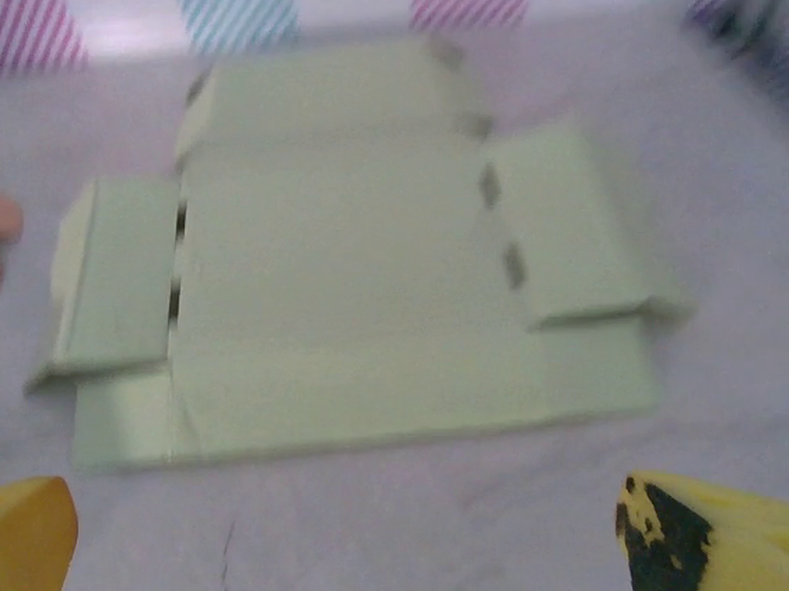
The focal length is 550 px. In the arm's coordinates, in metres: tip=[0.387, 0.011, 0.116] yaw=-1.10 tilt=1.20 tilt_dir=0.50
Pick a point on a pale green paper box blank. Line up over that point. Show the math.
Pale green paper box blank: pixel (356, 309)
Going straight down, the gripper lands: below the picture
Error right in the picture ≈ 0.000 m
Error up in the picture ≈ 0.112 m
Picture right, in the arm's axes = (cos(yaw), sin(yaw)) = (cos(-1.10), sin(-1.10)) = (0.454, -0.891)
Picture up, in the arm's axes = (-sin(yaw), cos(yaw)) = (0.891, 0.454)
Move = error right · picture right + error up · picture up = 0.000 · (0.454, -0.891) + 0.112 · (0.891, 0.454) = (0.100, 0.051) m
Goal = tip + move = (0.387, 0.011) + (0.100, 0.051) = (0.487, 0.062) m
Length of the move = √(0.100² + 0.051²) = 0.112 m
Lined up to begin with (within 0.02 m)? 0.112 ≥ 0.02, so no
